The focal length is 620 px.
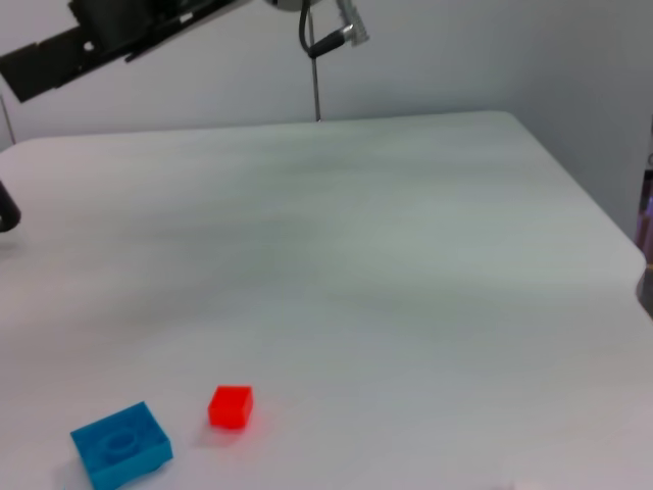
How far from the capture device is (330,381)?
11.66 inches

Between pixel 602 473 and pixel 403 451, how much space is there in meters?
0.074

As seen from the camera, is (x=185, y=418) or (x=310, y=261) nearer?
(x=185, y=418)

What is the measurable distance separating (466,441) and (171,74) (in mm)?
617

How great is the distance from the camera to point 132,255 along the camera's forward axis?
44.3cm

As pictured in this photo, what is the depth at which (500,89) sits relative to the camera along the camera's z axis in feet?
2.382

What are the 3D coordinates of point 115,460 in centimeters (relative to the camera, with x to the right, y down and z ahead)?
(-7.9, 8.2, 24.3)

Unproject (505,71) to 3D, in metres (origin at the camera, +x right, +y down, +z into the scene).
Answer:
(0.212, -0.203, 0.718)

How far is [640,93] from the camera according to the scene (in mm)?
718

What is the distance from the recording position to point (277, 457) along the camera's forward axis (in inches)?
9.99

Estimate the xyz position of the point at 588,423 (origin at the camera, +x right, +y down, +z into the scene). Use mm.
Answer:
(110, 72, 258)

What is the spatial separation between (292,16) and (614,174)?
1.404ft

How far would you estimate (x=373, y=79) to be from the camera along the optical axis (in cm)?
73.1

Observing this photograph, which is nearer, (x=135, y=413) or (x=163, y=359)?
(x=135, y=413)

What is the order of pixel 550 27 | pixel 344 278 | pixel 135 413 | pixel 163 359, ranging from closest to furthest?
1. pixel 135 413
2. pixel 163 359
3. pixel 344 278
4. pixel 550 27

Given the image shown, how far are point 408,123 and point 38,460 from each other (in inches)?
21.47

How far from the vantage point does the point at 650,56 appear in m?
0.700

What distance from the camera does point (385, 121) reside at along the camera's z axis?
720 mm

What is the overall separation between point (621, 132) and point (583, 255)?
421 mm

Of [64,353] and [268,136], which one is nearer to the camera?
[64,353]

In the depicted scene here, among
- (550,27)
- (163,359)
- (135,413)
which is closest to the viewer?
(135,413)

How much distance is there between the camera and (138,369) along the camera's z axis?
318 mm

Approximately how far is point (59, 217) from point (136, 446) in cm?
32.4
